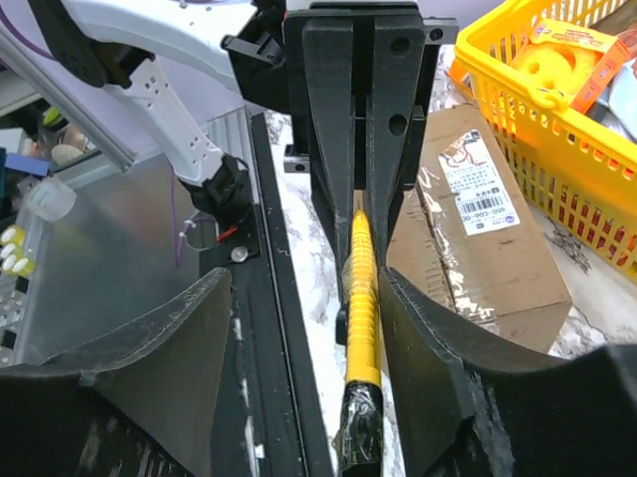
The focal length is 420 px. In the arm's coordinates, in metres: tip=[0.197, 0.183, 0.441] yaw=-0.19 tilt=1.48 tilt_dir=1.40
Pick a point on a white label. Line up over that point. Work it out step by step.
White label: pixel (486, 210)
Where the gripper would land: (418, 438)
Gap right in the picture ≈ 0.107 m
Gap up in the picture ≈ 0.172 m
Picture right, in the arm's axes = (cos(yaw), sin(yaw)) = (cos(-0.19), sin(-0.19)) = (0.982, -0.189)
Picture up, in the arm's axes = (-sin(yaw), cos(yaw)) = (0.189, 0.982)
Move = gap right × picture right + gap up × picture up = 0.107 × (0.982, -0.189) + 0.172 × (0.189, 0.982) = (0.138, 0.149) m
Goal = tip + move = (0.197, 0.183) + (0.138, 0.149) = (0.335, 0.332) m
Distance to move = √(0.138² + 0.149²) = 0.203 m
Lined up before the move (within 0.02 m)? 0.203 ≥ 0.02, so no
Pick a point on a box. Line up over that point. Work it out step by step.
Box: pixel (467, 244)
Where the gripper would land: (418, 438)
Gap right in the picture ≈ 0.082 m
Gap up in the picture ≈ 0.138 m
Picture right, in the arm's axes = (cos(yaw), sin(yaw)) = (cos(-0.19), sin(-0.19)) = (0.982, -0.189)
Picture up, in the arm's axes = (-sin(yaw), cos(yaw)) = (0.189, 0.982)
Move = gap right × picture right + gap up × picture up = 0.082 × (0.982, -0.189) + 0.138 × (0.189, 0.982) = (0.107, 0.120) m
Goal = tip + move = (0.197, 0.183) + (0.107, 0.120) = (0.304, 0.303) m
Distance to move = √(0.107² + 0.120²) = 0.161 m
Lined up before the move (within 0.02 m)? 0.161 ≥ 0.02, so no
